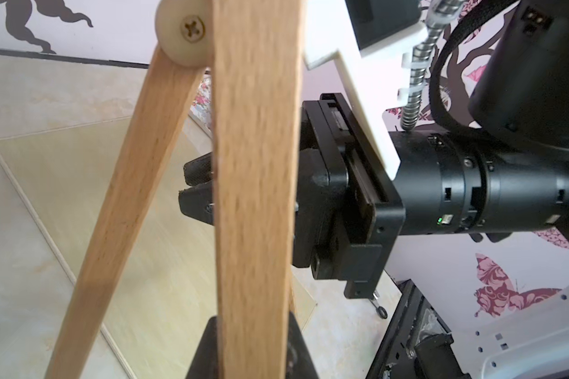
Along its own axes, the gripper should go toward the round pale disc at <184, 28> by 1 inch left and 3 inches up.
Only counting the approach direction, the round pale disc at <184, 28> is forward of the fingertip plane by 1 inch.
